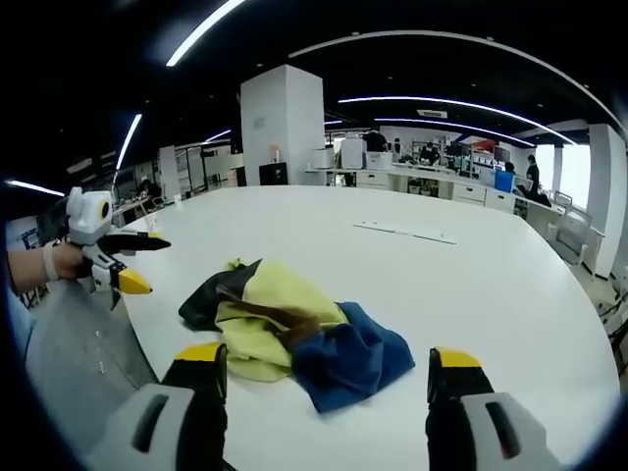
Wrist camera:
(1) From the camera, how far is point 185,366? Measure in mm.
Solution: Point 185,366 sits about 67 mm away.
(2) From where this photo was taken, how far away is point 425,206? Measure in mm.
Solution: Close to 760 mm.
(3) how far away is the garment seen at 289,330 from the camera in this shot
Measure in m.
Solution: Close to 0.208 m.
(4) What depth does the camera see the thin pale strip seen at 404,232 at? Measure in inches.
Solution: The depth is 20.5 in.
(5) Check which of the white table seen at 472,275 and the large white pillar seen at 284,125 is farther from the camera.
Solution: the large white pillar
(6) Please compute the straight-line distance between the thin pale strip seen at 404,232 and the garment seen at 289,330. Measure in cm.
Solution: That's roughly 42.2 cm.
